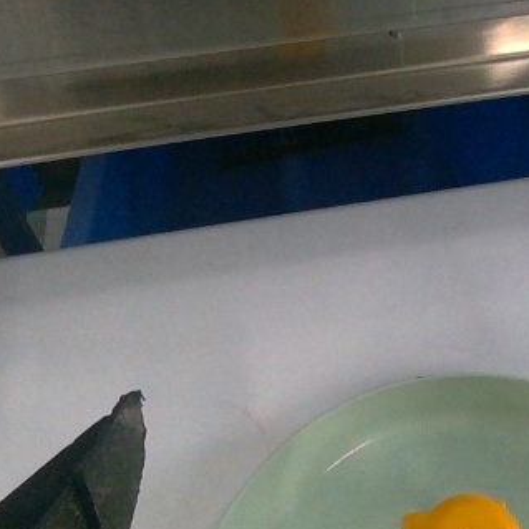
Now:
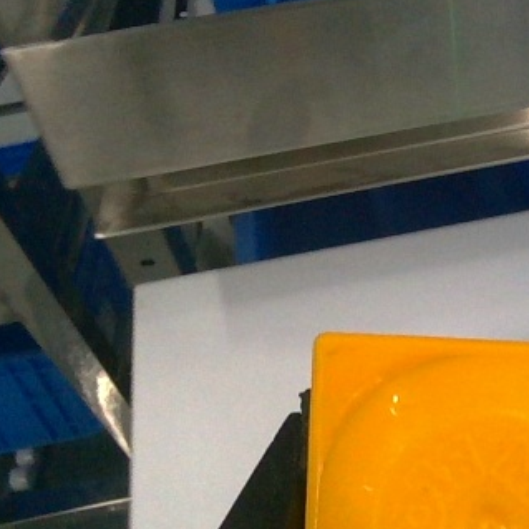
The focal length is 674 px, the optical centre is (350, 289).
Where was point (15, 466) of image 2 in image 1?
out of view
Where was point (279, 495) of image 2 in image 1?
on the gripper
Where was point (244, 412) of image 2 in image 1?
out of view
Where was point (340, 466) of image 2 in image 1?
moved
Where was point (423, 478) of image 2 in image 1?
out of view
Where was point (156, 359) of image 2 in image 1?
out of view
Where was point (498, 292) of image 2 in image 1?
[367, 298]
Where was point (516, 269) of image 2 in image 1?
[395, 268]
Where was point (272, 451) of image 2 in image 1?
on the gripper
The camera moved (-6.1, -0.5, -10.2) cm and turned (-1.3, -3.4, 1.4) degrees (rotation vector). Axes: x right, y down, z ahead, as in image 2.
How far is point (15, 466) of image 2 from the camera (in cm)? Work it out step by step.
In image 1: out of view, so can't triangulate
Estimated depth ≈ 103.1 cm
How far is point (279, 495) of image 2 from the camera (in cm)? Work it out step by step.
In image 1: it moves with the camera, so can't triangulate
Estimated depth ≈ 7.6 cm
